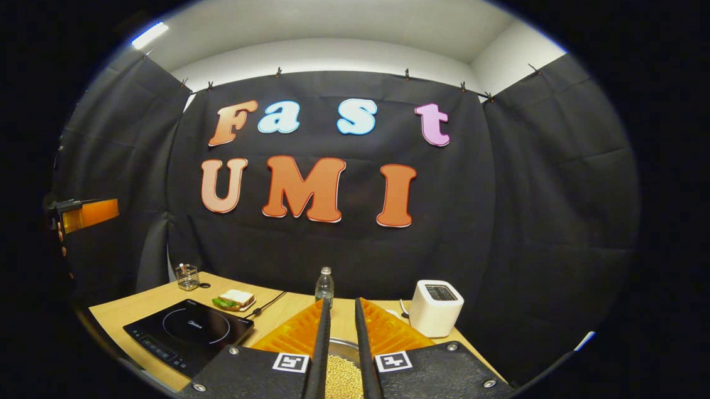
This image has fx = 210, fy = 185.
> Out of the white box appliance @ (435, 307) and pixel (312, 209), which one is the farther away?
pixel (312, 209)
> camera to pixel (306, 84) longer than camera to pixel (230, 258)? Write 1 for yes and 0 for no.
1
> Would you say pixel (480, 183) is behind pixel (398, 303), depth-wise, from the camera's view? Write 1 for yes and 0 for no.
1
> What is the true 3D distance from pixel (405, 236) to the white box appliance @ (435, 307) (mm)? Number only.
432
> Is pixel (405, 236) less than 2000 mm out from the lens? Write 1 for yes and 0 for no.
1
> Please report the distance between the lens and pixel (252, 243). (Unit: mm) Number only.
816
